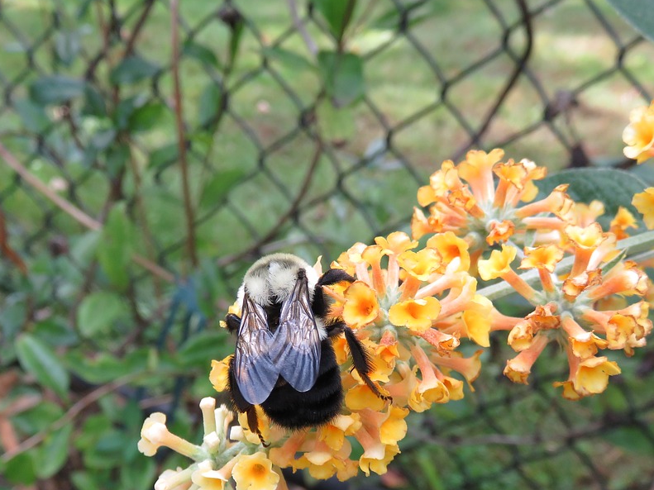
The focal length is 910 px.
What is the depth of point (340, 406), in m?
0.117
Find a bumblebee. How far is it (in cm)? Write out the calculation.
Location: (290, 346)
Opposite edges: (279, 253), (297, 429)
Span in the image = √((297 - 279)² + (429 - 253)²) = 177 px
Real span ≈ 2.3 cm
Depth = focal length · real span / span in the image = 910 · 2.3 / 177 = 11.8 cm
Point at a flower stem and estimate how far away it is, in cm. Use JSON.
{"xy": [637, 248], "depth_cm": 11.9}
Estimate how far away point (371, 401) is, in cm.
11.4
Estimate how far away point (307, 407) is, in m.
0.116
